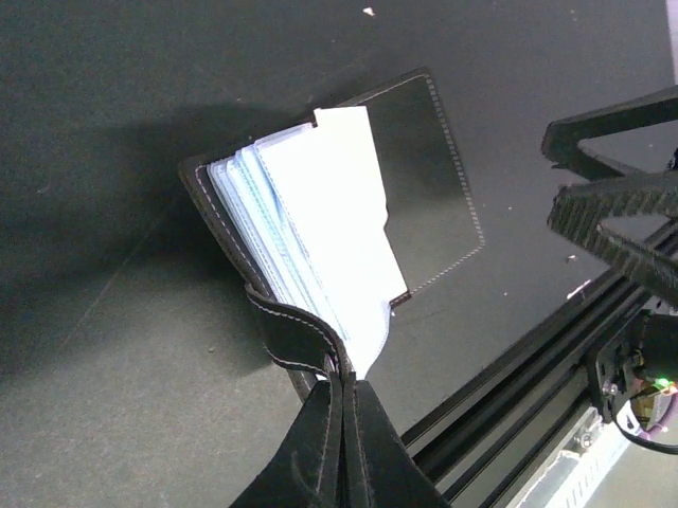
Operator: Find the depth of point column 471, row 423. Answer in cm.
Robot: 26.7cm from the camera.
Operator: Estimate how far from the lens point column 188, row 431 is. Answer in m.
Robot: Approximately 0.161m.
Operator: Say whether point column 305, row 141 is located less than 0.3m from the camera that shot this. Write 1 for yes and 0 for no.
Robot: 1
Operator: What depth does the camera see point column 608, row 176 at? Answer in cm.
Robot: About 18.8cm from the camera.
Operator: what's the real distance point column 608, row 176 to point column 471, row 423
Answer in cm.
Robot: It's about 16.9cm.
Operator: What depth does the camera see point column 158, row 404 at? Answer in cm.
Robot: That's 15.4cm.
